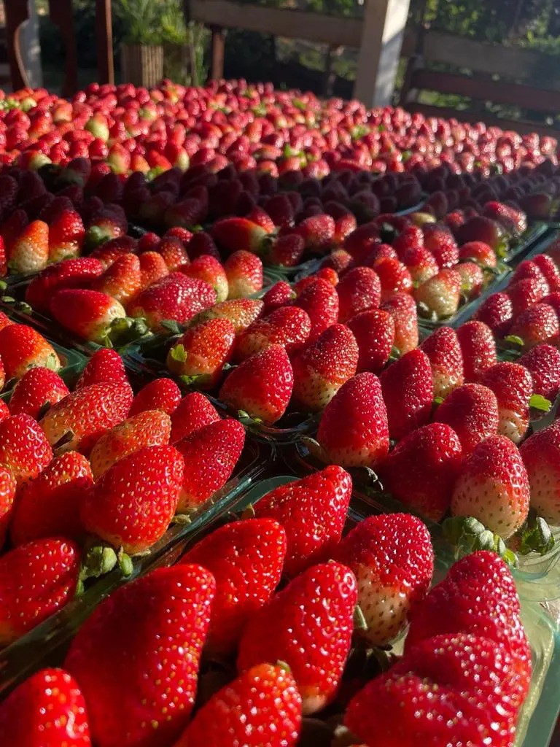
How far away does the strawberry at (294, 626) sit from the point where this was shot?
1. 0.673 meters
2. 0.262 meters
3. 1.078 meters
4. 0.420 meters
2. 0.262 meters
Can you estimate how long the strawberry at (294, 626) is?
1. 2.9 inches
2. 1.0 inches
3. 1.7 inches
3. 1.7 inches
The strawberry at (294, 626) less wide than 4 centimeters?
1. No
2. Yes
2. Yes
